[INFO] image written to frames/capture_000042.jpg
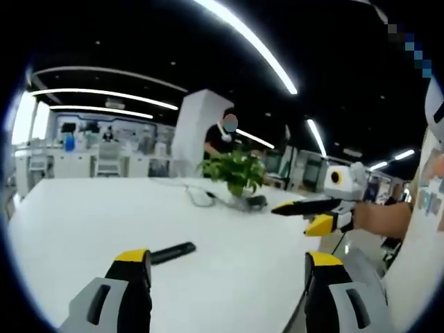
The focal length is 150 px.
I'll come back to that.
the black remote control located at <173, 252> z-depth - 342 mm
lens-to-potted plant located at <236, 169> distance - 792 mm
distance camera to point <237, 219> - 676 mm
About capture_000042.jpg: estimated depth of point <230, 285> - 279 mm
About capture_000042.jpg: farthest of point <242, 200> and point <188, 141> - point <188, 141>
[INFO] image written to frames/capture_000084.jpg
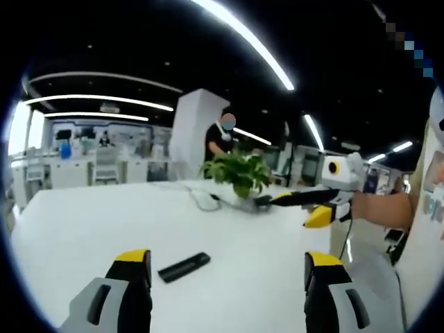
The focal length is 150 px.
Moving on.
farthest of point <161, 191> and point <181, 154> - point <181, 154>
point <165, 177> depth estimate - 3465 mm
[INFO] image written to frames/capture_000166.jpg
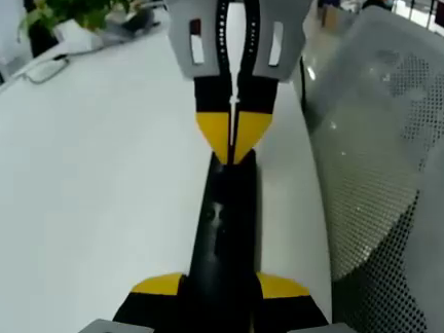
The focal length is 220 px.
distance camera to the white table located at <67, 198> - 167 mm
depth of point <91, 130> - 234 mm
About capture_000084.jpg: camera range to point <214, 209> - 748 mm
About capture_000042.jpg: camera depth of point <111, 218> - 390 mm
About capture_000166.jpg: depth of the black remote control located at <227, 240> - 129 mm
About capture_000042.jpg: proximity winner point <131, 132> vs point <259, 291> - point <259, 291>
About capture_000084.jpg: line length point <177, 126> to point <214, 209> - 3268 mm
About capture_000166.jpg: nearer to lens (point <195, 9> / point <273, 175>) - point <195, 9>
